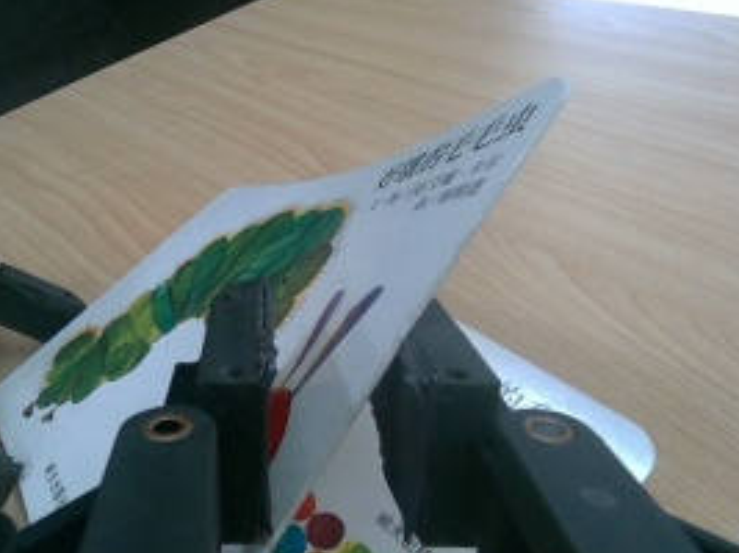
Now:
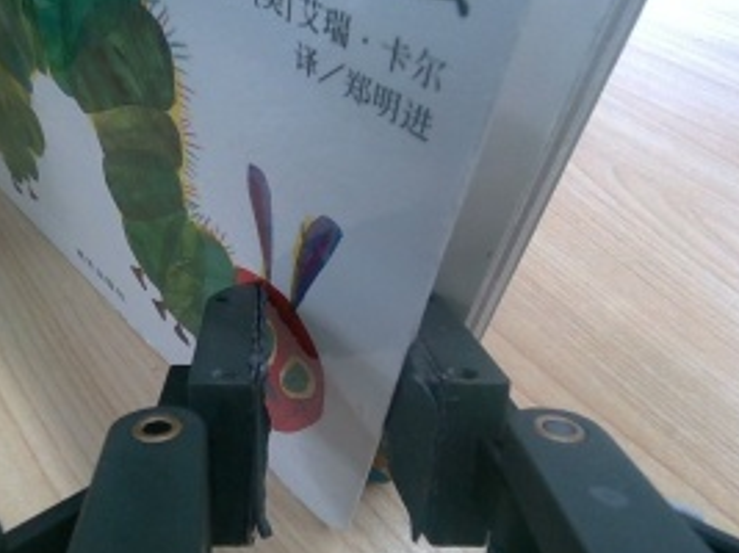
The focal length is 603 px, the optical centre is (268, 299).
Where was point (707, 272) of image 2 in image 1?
out of view
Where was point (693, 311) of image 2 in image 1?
out of view
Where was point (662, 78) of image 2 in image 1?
[667, 173]
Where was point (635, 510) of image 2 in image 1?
on the gripper
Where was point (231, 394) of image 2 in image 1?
on the gripper
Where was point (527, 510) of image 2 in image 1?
on the gripper
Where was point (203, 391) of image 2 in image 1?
on the gripper
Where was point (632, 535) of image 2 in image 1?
on the gripper
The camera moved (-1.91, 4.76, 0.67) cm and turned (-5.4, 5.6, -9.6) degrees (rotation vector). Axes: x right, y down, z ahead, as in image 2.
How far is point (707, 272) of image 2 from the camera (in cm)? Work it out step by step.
Match in image 1: out of view, so can't triangulate
Estimated depth ≈ 19.3 cm
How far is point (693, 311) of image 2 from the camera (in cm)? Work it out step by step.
Match in image 1: out of view, so can't triangulate
Estimated depth ≈ 18.2 cm
